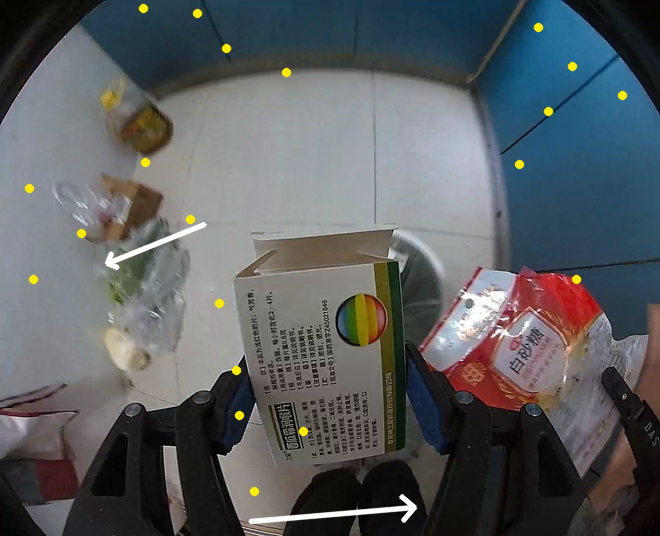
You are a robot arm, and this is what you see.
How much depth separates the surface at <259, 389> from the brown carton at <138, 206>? Around 49.5 centimeters.
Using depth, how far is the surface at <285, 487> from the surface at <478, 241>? Around 99.2 centimeters.
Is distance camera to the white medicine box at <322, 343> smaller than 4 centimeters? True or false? False.
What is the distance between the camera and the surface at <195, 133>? Around 64.8 centimeters.
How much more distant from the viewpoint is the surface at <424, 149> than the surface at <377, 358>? Around 55.9 centimeters.
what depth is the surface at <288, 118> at Around 65.1 centimeters.
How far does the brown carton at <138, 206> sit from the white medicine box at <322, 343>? Around 80.4 centimeters.
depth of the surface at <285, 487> Around 63.1 centimeters.
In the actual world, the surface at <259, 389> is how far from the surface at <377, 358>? Around 4.7 centimeters.
